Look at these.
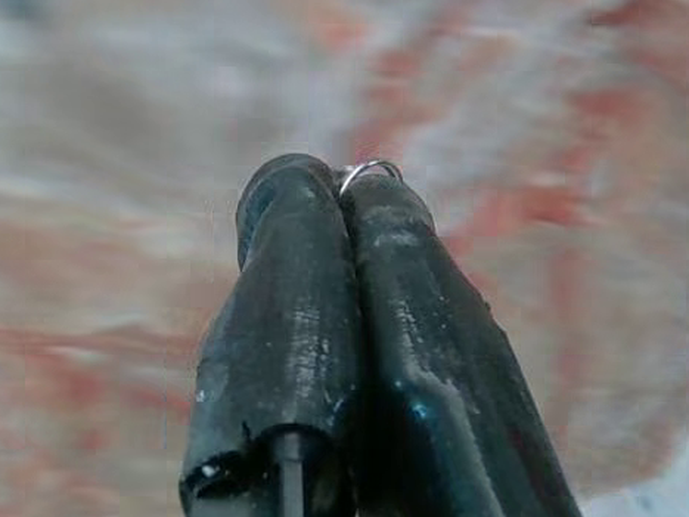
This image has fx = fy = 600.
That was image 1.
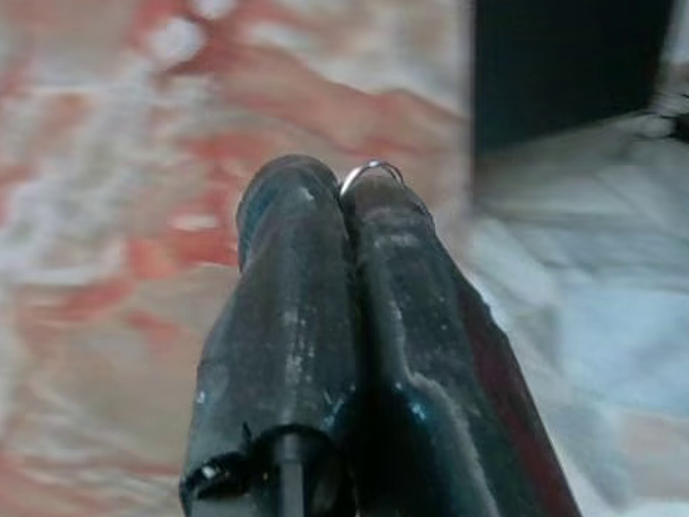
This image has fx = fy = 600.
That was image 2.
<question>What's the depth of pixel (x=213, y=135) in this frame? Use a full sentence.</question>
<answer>The distance between the camera and pixel (x=213, y=135) comes out to 34.3 cm.</answer>
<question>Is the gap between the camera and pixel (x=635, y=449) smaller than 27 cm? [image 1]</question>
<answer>no</answer>
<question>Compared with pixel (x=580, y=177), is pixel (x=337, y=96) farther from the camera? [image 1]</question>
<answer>no</answer>
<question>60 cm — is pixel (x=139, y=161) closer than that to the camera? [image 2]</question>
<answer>yes</answer>
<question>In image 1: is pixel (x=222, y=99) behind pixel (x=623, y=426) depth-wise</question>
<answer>no</answer>
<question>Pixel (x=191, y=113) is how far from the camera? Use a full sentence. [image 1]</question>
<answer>Looking through the camera, pixel (x=191, y=113) is about 28.8 cm away.</answer>
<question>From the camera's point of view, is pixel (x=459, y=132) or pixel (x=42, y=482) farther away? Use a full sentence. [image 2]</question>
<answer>When pixel (x=42, y=482) and pixel (x=459, y=132) are compared by camera distance, the farther is pixel (x=42, y=482).</answer>
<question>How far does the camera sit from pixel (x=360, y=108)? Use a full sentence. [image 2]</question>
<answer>The camera is separated from pixel (x=360, y=108) by 36.3 cm.</answer>
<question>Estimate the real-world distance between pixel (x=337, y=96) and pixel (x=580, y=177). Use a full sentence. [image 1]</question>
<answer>As the crow flies, pixel (x=337, y=96) to pixel (x=580, y=177) is 17.9 cm.</answer>
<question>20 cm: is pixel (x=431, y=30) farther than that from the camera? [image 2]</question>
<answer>yes</answer>
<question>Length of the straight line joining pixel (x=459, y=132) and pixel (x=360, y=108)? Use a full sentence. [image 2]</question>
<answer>The segment joining pixel (x=459, y=132) and pixel (x=360, y=108) has a length of 7.5 cm.</answer>
